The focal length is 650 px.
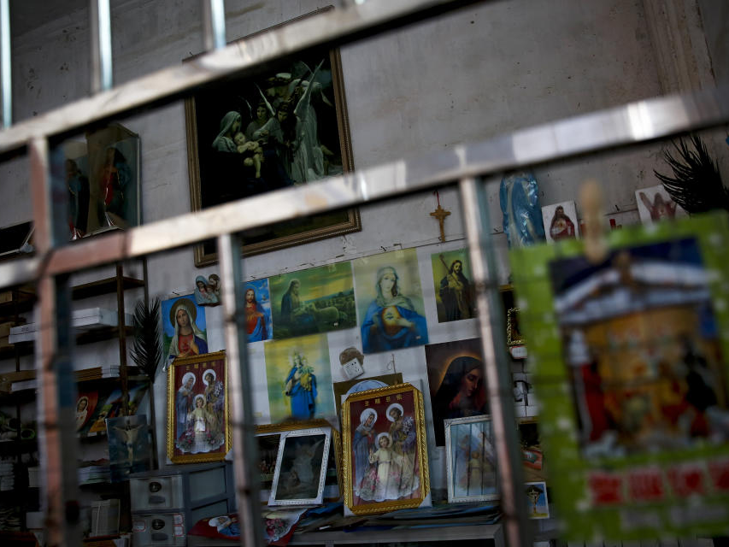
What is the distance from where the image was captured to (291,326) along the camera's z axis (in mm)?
4194

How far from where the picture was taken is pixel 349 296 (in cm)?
406

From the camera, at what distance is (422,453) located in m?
3.45

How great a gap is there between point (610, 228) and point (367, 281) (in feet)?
4.72

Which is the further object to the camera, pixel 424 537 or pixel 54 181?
pixel 424 537

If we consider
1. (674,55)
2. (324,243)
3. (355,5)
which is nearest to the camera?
(355,5)

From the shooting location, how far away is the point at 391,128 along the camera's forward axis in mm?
4155

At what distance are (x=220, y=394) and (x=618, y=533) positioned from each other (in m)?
3.63

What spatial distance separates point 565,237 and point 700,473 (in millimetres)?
2777

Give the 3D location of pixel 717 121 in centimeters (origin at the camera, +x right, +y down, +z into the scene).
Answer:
(43, -19, 80)

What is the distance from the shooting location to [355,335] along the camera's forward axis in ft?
13.2

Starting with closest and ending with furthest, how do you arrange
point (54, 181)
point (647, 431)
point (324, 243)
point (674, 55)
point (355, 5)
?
point (647, 431) < point (355, 5) < point (54, 181) < point (674, 55) < point (324, 243)

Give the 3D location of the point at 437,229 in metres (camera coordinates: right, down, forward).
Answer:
(0.44, -0.27, 3.92)

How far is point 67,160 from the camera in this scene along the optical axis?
494 cm

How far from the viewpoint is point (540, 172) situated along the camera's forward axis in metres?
3.71

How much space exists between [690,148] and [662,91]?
1.21 ft

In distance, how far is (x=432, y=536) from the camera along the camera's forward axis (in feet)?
9.30

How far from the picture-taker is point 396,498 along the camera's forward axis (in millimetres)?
3366

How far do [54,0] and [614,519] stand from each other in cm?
585

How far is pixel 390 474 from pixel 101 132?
3.26m

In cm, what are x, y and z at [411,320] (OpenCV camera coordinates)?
(28, 28, 391)

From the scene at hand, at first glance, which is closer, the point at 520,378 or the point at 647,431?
the point at 647,431

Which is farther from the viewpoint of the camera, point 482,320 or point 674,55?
point 674,55
